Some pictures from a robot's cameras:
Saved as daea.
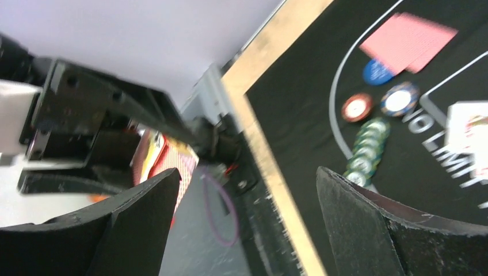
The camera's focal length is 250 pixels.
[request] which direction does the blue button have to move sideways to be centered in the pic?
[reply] left
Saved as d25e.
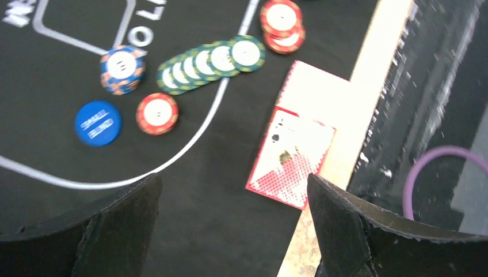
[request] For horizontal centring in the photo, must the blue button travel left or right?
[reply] right
